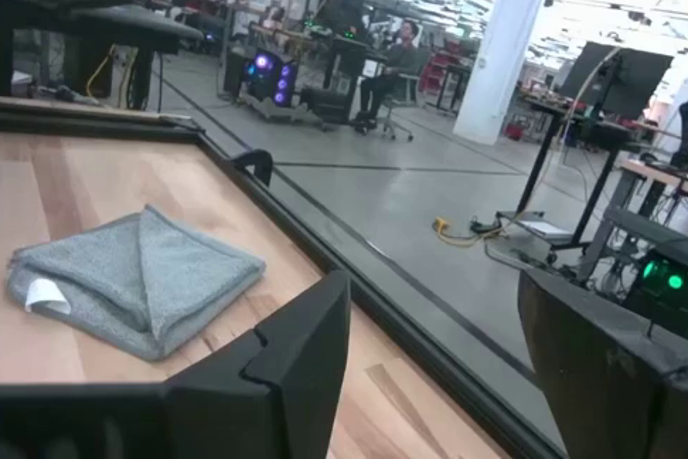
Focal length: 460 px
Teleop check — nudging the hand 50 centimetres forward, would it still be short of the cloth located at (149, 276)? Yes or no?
No.
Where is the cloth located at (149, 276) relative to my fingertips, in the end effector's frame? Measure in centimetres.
It's 20.5 centimetres left, 12.6 centimetres down and 22.7 centimetres forward in the gripper's frame.
